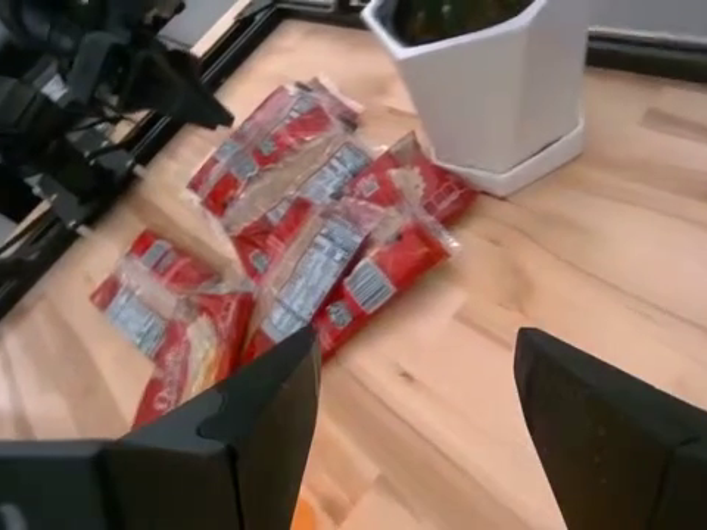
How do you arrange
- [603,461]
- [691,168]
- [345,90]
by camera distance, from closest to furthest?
[603,461] → [691,168] → [345,90]

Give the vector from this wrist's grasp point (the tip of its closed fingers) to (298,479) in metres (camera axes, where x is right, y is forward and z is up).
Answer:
(-0.026, -0.020, -0.020)

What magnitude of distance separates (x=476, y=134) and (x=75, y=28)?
13.11 inches

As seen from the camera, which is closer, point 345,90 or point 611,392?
point 611,392

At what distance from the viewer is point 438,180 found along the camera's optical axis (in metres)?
0.382

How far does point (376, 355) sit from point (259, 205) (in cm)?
20.2

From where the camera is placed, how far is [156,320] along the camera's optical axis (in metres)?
0.472

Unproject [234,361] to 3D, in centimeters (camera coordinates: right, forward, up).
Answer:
(-9.3, 38.3, -7.6)

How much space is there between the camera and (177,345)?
429mm

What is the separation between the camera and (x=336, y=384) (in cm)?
35.3

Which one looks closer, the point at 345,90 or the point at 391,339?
the point at 391,339

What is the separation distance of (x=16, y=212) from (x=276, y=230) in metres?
0.817

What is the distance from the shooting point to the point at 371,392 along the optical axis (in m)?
0.337

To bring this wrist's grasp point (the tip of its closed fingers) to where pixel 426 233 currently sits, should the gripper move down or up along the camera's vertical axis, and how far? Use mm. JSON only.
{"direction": "up", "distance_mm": 43}

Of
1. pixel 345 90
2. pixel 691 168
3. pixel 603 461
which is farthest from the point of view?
pixel 345 90

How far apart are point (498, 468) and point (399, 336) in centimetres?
11.3

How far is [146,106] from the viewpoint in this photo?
0.432 meters

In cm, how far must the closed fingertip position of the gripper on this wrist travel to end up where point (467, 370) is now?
21.7

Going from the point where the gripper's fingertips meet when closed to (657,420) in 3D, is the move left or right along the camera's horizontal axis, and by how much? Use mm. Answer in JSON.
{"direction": "right", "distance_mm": 26}

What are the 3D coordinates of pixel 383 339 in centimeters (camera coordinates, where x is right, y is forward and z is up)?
(2.3, 35.4, -5.5)

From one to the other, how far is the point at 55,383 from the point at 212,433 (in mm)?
556

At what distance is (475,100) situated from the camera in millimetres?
300

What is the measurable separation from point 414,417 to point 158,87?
1.152 feet

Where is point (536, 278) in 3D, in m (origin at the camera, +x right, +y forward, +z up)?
(0.125, 0.321, -0.010)

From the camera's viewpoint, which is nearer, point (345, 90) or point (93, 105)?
point (93, 105)

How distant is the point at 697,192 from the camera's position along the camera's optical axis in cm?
29.9

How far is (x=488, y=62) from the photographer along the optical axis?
0.273 metres
